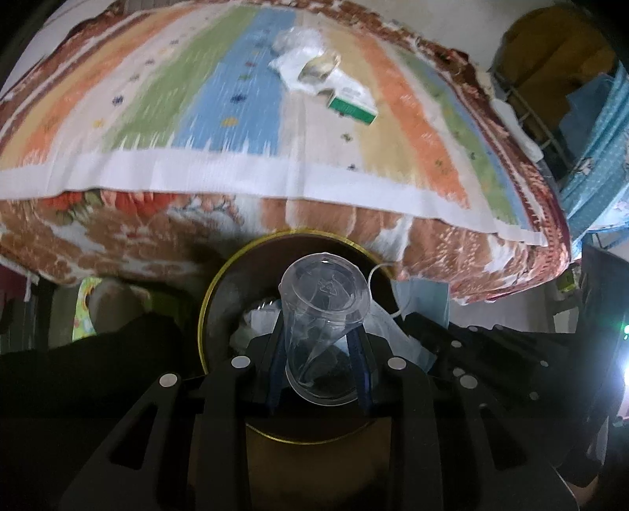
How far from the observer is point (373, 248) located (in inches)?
12.27

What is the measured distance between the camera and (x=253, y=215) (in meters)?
0.243

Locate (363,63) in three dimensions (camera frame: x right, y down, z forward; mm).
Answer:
(107, -468, 426)

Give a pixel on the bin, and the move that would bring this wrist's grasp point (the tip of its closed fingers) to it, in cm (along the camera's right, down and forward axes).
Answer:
(205, 314), offset (-11.0, 1.8, 8.2)

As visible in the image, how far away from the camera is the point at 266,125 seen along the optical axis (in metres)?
0.244

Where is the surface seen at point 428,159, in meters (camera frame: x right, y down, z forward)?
(0.180, -0.164, 0.341)

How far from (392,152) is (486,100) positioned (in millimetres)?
1057

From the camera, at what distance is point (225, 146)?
218mm

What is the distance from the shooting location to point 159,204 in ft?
0.673

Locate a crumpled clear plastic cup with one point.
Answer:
(324, 314)

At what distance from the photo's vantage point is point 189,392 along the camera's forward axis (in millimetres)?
63

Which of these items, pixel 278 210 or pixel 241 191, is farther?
pixel 278 210

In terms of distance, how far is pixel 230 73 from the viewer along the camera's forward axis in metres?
0.268

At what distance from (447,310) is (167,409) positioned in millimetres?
164

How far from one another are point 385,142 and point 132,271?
517 mm

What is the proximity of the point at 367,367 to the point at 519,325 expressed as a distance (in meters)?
1.630

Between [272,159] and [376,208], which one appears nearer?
[272,159]

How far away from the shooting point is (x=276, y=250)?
28.7 cm

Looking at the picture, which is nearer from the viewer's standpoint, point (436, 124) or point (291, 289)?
point (291, 289)
